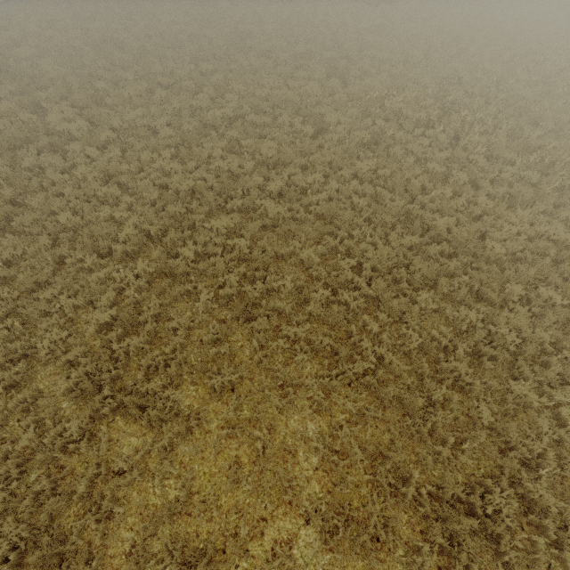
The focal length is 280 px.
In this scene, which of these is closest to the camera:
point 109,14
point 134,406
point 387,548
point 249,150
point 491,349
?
point 387,548

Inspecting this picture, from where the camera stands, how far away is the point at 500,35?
851 inches

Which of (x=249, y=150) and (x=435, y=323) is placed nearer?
(x=435, y=323)

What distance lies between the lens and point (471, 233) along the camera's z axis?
8070 mm

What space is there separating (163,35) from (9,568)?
25555 mm

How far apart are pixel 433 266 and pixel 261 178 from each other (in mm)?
6213

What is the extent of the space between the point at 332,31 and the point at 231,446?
1076 inches

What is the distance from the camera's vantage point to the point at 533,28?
23.3m

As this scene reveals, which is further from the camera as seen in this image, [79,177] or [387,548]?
[79,177]

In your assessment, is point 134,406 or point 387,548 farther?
point 134,406

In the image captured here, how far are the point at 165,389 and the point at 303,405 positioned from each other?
2.91 m

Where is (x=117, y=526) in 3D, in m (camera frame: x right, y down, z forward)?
(-2.73, 3.93, 4.63)

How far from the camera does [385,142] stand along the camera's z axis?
1193 centimetres

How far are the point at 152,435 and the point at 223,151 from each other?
31.5 feet

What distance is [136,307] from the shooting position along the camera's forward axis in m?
7.11

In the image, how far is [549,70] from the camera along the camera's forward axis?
16.9 meters

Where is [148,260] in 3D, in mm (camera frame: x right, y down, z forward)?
(-3753, -672, 7824)

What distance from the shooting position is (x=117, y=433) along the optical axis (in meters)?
5.47

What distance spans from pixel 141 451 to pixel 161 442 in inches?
19.2

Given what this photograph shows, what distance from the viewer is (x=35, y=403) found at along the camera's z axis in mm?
5391

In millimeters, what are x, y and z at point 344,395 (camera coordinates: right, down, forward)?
(1253, 2345, 6027)

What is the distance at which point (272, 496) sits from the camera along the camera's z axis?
4.98 m

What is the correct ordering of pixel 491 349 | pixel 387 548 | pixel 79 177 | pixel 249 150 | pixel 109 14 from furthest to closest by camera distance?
1. pixel 109 14
2. pixel 249 150
3. pixel 79 177
4. pixel 491 349
5. pixel 387 548
